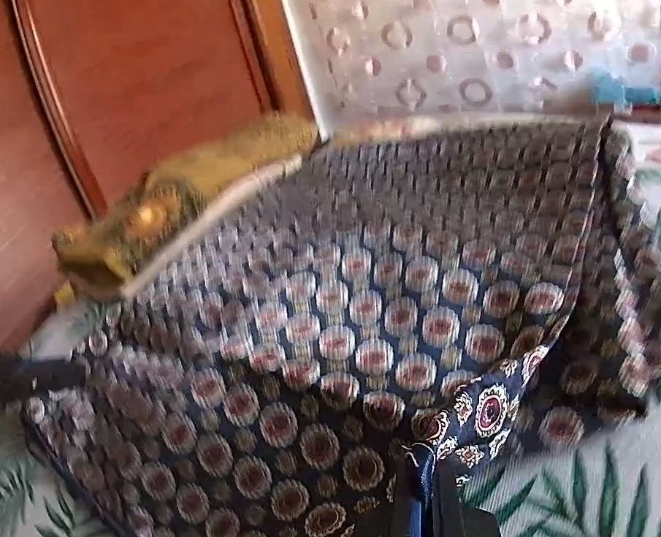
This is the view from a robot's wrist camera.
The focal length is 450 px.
From the camera's point of view, which is nearer: pixel (172, 69) or pixel (447, 29)?
Going with pixel (172, 69).
Using depth, how far is pixel (610, 95) from pixel (172, 69)? Measure in m. A rough figure will do.
Close to 1.6 metres.
Depth of pixel (335, 114) from the viewer? Measure in m. A rough figure will do.
Around 2.4 metres.
Please tell me the depth of pixel (610, 95) as seen from the camera. Measure in m. A rough figure will do.
Around 1.5 metres.
